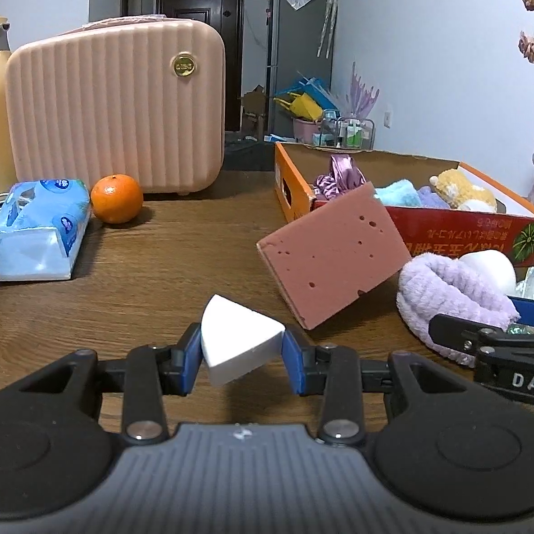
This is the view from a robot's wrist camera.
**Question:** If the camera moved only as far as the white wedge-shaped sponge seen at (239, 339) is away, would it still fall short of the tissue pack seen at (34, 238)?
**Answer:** Yes.

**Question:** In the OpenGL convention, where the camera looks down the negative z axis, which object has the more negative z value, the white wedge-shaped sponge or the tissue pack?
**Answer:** The tissue pack.

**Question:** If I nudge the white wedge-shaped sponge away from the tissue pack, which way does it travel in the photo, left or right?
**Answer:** Right.

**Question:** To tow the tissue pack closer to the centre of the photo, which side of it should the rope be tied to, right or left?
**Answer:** Right.

